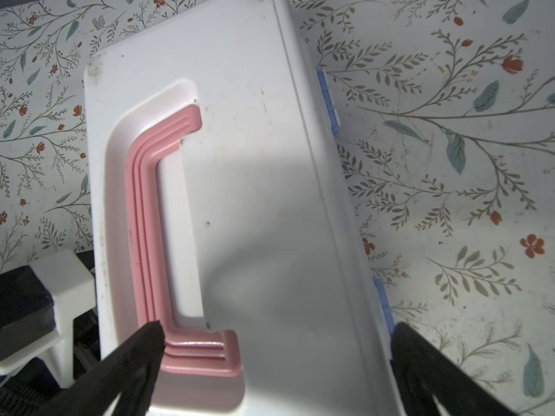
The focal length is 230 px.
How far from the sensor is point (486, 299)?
19.1 cm

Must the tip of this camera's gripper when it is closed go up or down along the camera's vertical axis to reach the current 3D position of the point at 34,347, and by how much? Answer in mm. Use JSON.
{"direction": "down", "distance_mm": 24}

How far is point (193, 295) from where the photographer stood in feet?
0.393

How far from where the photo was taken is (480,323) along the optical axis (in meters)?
0.190

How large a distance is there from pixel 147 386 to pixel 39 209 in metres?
0.362

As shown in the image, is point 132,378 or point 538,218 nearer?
point 132,378

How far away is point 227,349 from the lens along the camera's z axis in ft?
0.357

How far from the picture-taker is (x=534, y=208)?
192mm

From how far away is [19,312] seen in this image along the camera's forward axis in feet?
0.391

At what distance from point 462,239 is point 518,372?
0.098m

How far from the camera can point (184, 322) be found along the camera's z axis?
12.1 centimetres

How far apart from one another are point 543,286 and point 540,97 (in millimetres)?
148

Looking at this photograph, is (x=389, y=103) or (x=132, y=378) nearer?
(x=132, y=378)

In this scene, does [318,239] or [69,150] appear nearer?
[318,239]

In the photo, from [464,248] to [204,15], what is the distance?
250 millimetres

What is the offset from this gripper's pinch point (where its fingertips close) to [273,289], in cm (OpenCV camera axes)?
(0.0, -1.5, 0.9)

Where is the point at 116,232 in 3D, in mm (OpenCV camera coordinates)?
(-90, 13, 130)

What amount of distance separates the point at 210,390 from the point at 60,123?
39.7 cm

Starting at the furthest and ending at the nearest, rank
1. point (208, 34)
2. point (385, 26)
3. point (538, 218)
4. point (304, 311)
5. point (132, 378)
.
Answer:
point (385, 26)
point (538, 218)
point (208, 34)
point (304, 311)
point (132, 378)

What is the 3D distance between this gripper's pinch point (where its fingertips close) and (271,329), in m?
0.008

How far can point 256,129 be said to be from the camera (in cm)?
11.5

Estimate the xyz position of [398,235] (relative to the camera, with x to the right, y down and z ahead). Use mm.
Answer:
(109, 23, 211)

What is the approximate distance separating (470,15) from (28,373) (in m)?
0.461

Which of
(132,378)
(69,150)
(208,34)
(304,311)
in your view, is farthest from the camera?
(69,150)

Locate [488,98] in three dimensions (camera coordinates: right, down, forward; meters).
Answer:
(0.190, -0.092, 0.208)

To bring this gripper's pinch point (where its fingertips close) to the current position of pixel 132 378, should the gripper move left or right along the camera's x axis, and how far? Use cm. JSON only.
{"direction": "left", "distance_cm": 4.6}

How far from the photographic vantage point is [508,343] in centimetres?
18.5
